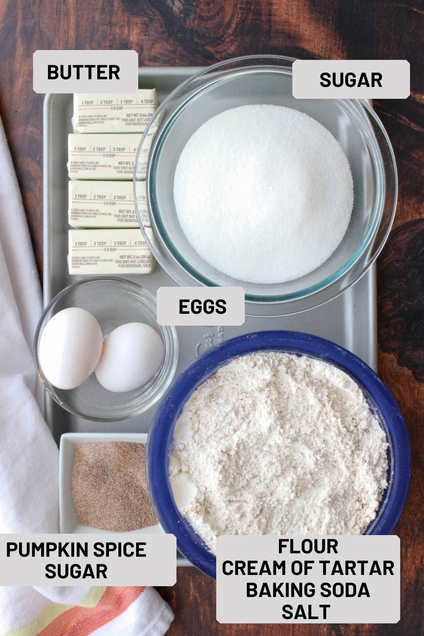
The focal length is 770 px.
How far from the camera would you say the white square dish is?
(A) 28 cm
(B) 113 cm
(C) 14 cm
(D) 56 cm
D
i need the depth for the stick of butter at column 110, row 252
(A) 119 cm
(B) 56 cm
B
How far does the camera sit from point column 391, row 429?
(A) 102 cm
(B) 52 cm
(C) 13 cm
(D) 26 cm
B
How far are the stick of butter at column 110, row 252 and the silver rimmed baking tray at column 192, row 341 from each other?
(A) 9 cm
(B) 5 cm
A
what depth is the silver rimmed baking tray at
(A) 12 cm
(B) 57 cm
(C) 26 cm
B
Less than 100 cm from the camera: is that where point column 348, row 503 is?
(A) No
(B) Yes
B
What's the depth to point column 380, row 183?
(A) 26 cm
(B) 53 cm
B
